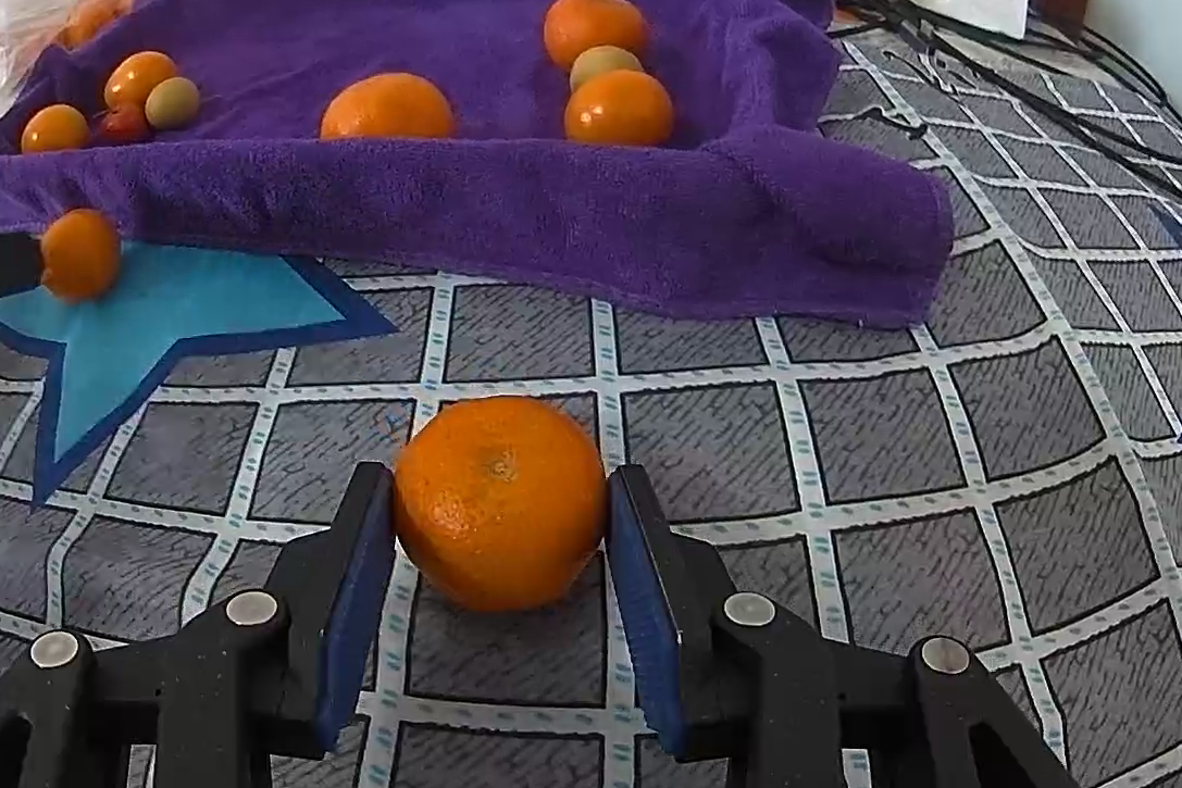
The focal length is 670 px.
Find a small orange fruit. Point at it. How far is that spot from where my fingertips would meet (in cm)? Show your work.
Where the fingertips would meet: at (506, 496), depth: about 12.9 cm
Small orange fruit: at (501, 486), depth: about 10.4 cm
Ahead = object depth - fingertip depth = 10.4 - 12.9 = -2.5 cm
Right of the fingertips: about -0.1 cm
Down from the fingertips: about -0.9 cm
Total distance = sqrt(ahead^2 + right^2 + down^2) = sqrt((-2.5)^2 + (-0.1)^2 + (-0.9)^2) = 2.7 cm
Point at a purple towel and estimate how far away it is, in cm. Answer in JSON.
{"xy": [749, 216], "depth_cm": 15.3}
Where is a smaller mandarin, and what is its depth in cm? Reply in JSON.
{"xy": [79, 246], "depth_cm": 18.7}
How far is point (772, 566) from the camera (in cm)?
11.9
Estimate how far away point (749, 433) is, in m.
0.14
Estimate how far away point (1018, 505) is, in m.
0.11
